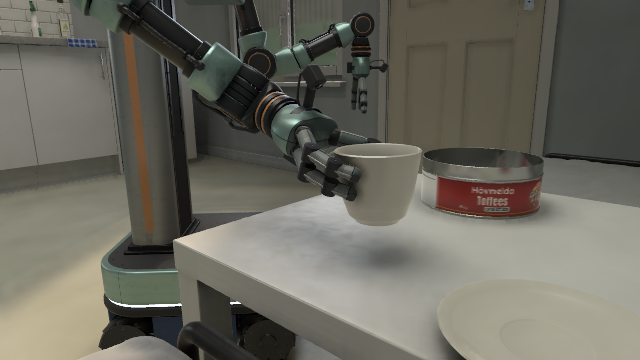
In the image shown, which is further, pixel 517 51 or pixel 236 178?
pixel 236 178

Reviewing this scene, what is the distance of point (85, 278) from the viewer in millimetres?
1446

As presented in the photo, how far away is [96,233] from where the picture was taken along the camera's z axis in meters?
1.87

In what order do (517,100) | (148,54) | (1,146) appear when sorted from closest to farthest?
(148,54) < (517,100) < (1,146)

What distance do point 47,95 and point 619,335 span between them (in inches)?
119.93

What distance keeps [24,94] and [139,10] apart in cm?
254.0

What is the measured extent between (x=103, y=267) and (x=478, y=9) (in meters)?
1.91

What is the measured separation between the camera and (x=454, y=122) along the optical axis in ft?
7.17

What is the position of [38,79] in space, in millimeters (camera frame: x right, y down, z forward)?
(-1701, -607, 2565)

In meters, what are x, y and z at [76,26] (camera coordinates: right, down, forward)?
(-1.827, -1.152, 3.186)

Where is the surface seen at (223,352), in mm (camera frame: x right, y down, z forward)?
(-93, 166, 407)

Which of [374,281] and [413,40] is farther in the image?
[413,40]

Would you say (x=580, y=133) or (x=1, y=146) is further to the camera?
(x=1, y=146)

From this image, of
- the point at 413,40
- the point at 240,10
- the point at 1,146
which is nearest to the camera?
the point at 240,10

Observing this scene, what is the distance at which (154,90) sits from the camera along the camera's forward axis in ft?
3.08

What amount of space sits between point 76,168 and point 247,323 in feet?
7.84

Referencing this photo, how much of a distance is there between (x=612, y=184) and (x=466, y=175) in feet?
1.98

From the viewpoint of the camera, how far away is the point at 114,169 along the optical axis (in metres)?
3.04

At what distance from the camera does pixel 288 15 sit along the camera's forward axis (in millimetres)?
2937

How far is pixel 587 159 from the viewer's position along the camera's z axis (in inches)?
52.62

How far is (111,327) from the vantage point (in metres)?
0.96

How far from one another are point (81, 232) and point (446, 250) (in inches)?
72.52

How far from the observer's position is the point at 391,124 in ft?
8.01
